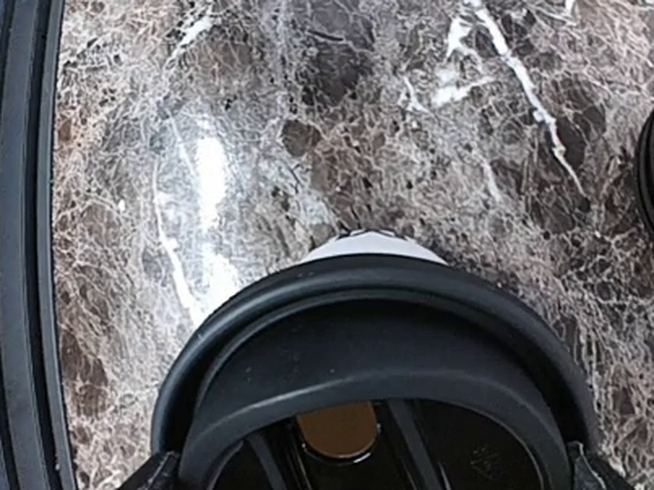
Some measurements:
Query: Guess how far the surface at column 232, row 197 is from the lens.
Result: 23.5 cm, roughly.
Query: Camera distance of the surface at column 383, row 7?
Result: About 23.3 cm.
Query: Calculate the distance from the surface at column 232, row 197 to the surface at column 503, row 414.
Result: Best guess: 17.6 cm.
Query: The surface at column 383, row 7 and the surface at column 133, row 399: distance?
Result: 20.9 cm or so.
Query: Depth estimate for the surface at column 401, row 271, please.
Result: 9.2 cm or so.
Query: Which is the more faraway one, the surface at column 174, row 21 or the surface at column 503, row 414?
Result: The farther one is the surface at column 174, row 21.
